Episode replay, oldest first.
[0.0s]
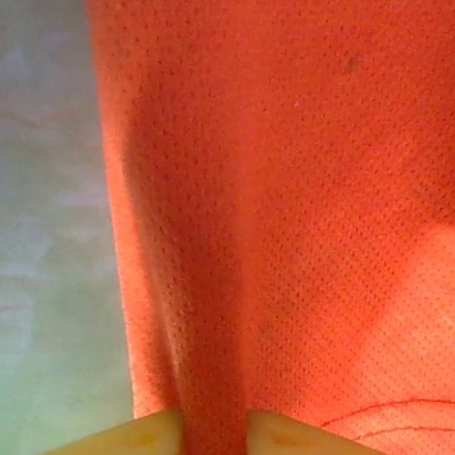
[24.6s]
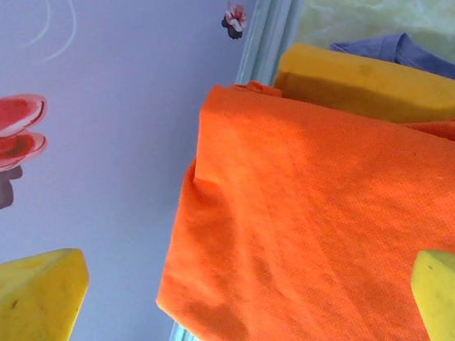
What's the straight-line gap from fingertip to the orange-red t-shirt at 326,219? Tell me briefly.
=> About 96mm straight-line.
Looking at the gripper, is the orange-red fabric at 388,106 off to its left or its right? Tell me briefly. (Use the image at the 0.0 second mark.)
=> Right.
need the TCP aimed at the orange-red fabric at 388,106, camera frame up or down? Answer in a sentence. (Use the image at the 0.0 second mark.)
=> That's a move up.
